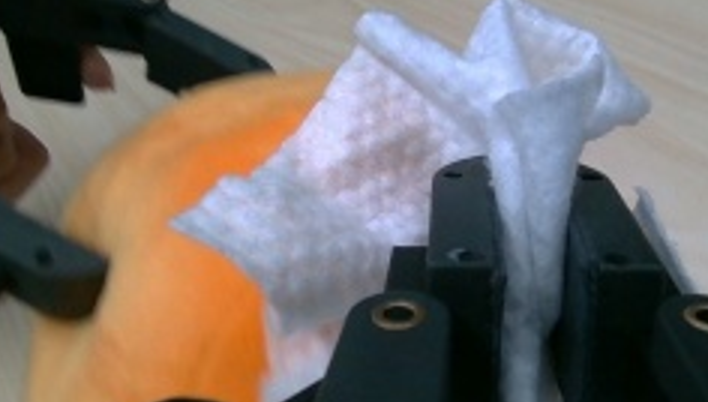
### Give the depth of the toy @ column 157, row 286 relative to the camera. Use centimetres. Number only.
10.8

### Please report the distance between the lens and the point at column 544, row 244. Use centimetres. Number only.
8.5

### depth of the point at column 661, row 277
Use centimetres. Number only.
6.9

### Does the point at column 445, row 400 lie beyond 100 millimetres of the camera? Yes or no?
no

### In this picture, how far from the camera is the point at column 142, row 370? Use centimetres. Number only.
9.8

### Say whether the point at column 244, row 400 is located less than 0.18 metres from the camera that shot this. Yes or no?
yes

